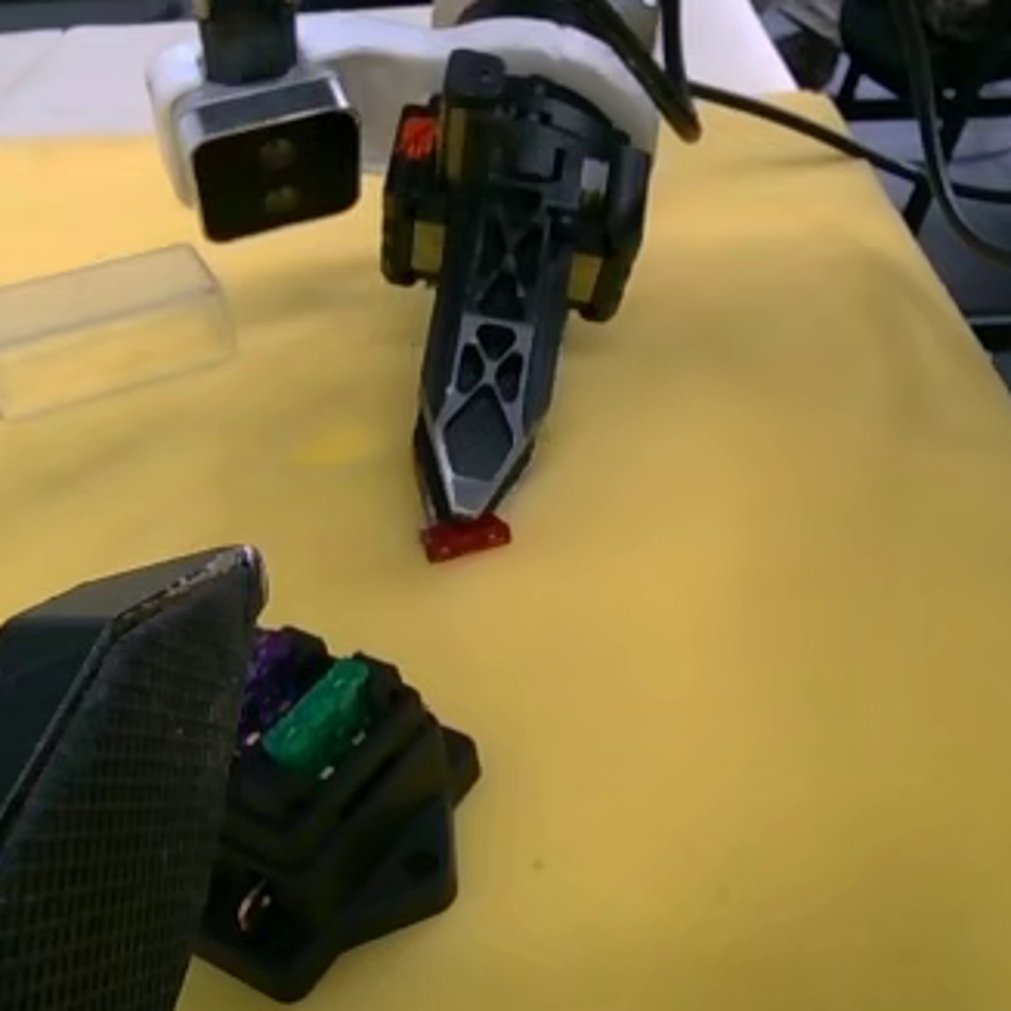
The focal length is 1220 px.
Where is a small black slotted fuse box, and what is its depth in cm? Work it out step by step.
Position in the image: (347, 780)
Edges: (314, 984), (375, 659)
Size in the image = √((375 − 314)² + (984 − 659)²) = 331 px
Physical size ≈ 4.2 cm
Depth = focal length × physical size ÷ size in the image = 1220 × 4.2 ÷ 331 = 15.5 cm
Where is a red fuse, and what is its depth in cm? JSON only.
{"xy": [449, 539], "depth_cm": 23.6}
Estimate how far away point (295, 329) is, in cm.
31.7
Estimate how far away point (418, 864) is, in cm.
16.9
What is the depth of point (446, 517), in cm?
23.5
